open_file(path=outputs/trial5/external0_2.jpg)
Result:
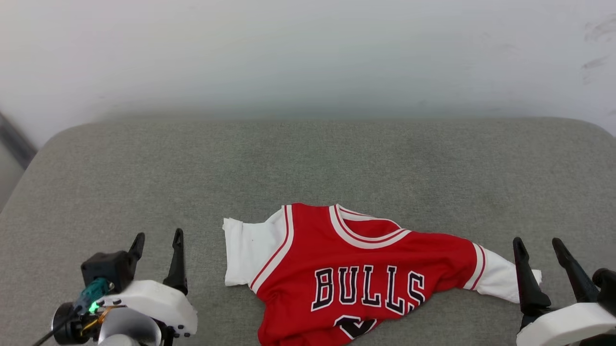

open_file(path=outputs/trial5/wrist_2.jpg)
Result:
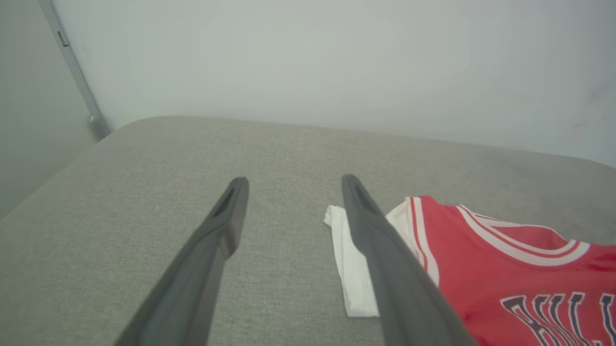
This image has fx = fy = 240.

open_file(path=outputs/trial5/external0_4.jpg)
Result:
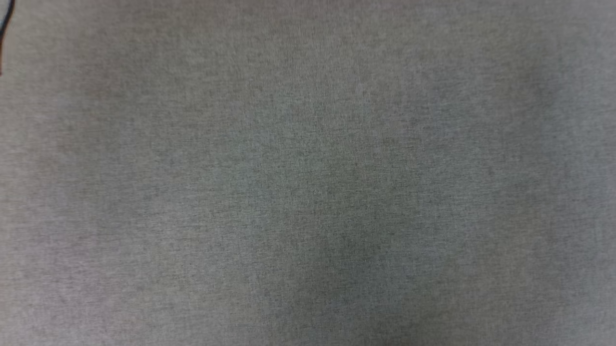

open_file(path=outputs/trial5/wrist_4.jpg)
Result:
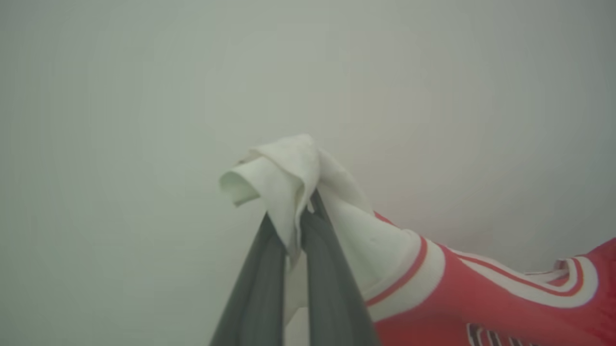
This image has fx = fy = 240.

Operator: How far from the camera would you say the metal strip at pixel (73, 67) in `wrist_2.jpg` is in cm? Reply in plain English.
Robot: The image puts the metal strip at pixel (73, 67) in `wrist_2.jpg` at a depth of 59.6 centimeters.
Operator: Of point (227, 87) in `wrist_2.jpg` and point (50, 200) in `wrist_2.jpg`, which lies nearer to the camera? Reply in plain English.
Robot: In the depth comparison of point (227, 87) in `wrist_2.jpg` and point (50, 200) in `wrist_2.jpg`, the closer one is point (50, 200) in `wrist_2.jpg`.
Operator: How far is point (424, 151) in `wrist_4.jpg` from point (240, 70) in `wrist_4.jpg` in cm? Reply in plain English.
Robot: A string stretched from point (424, 151) in `wrist_4.jpg` to point (240, 70) in `wrist_4.jpg` would measure 24.3 centimeters.
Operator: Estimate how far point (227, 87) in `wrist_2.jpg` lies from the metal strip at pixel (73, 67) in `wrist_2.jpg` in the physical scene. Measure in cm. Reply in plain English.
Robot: Straight-line distance, the metal strip at pixel (73, 67) in `wrist_2.jpg` to point (227, 87) in `wrist_2.jpg`: 41.4 centimeters.
